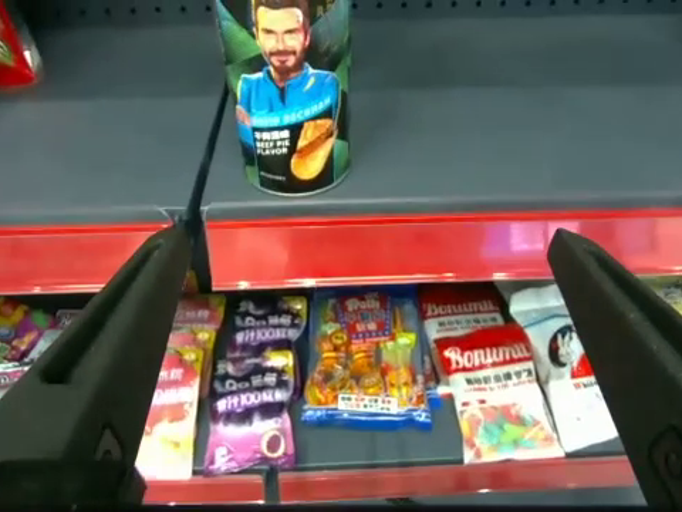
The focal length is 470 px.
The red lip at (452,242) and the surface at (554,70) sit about 22.0cm from each other.
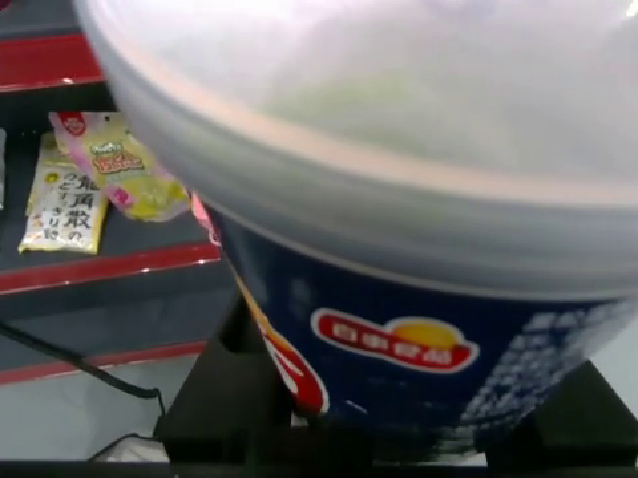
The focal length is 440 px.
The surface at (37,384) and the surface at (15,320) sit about 17.3cm from each other.
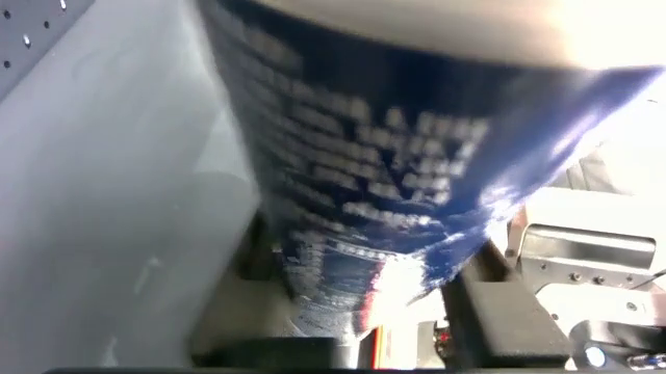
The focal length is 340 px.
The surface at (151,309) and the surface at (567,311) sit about 38.2cm from each other.
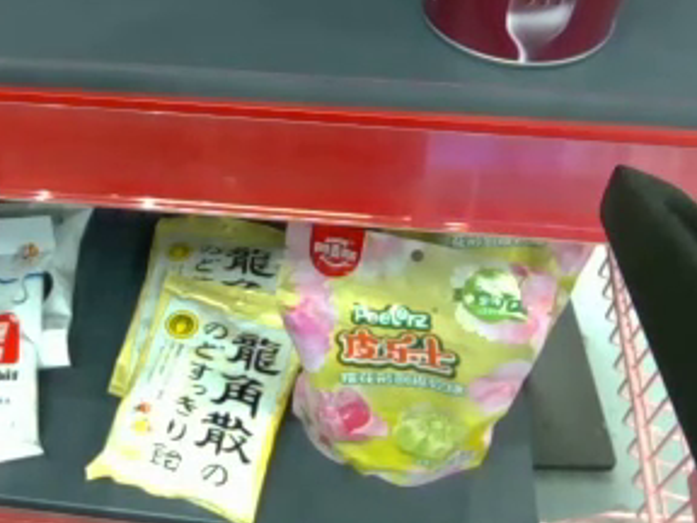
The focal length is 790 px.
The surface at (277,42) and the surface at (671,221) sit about 18.8cm from each other.
